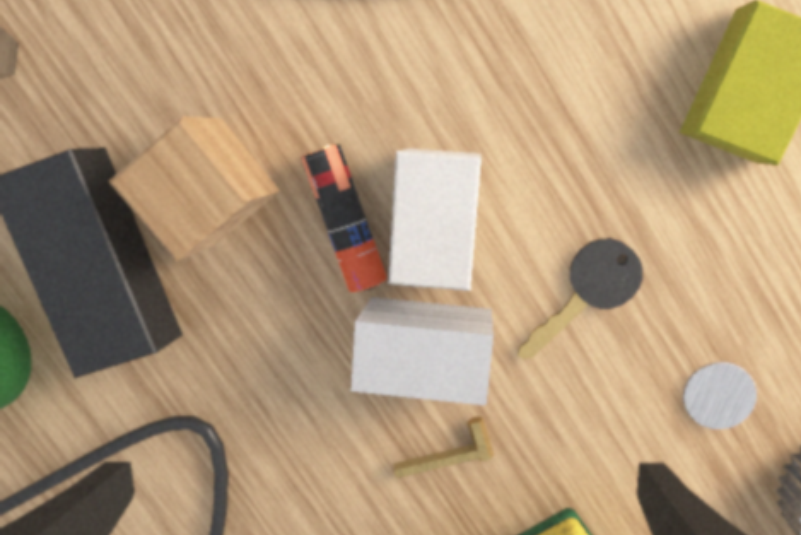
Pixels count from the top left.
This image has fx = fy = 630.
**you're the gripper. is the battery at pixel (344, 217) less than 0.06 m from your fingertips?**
No.

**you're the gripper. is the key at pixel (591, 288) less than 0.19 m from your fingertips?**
Yes.

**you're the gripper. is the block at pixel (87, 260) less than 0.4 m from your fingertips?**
Yes.

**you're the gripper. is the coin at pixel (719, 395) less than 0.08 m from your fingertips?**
No.

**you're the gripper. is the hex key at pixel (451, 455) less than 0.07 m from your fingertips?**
No.

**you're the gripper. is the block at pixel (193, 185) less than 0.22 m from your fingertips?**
Yes.

